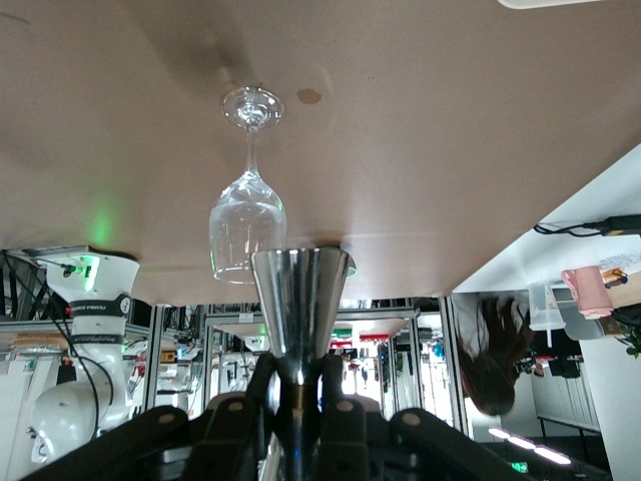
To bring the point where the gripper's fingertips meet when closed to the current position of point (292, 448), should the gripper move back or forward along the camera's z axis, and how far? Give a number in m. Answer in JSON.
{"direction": "back", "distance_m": 0.025}

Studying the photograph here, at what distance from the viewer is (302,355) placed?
14.6 centimetres

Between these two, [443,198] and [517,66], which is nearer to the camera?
[517,66]

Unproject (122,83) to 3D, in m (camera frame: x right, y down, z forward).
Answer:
(-0.206, -0.165, 0.394)

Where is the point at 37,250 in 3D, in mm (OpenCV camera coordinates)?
(-655, 12, 881)

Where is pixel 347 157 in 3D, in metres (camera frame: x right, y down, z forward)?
(0.033, -0.123, 0.548)

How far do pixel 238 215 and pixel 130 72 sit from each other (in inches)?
7.05

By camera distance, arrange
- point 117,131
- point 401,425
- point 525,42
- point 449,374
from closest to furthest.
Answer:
point 401,425, point 525,42, point 117,131, point 449,374

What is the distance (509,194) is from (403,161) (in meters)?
0.245

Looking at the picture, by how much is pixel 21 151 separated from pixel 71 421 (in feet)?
1.781

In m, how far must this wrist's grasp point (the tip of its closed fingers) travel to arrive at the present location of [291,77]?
0.328

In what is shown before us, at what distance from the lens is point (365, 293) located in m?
1.501

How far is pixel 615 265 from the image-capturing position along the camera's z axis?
122.0 cm

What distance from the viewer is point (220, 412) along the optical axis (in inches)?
4.53

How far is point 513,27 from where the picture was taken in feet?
1.124

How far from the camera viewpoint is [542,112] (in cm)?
46.1

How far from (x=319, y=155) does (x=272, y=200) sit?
0.177 m

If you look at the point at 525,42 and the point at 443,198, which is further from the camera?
the point at 443,198

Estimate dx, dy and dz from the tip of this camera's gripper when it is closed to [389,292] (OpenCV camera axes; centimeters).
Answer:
(26.1, 11.9, 133.0)

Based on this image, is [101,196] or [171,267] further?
[171,267]

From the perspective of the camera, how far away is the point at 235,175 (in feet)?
1.920

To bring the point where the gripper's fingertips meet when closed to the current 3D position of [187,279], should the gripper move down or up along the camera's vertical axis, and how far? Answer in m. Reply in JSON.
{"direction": "down", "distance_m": 0.043}

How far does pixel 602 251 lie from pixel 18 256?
148.8 cm

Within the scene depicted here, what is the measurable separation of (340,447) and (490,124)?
1.584ft

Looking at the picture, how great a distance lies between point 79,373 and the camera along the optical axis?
33.05 inches

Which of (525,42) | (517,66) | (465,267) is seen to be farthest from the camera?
(465,267)

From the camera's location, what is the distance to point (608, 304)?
1.206 m
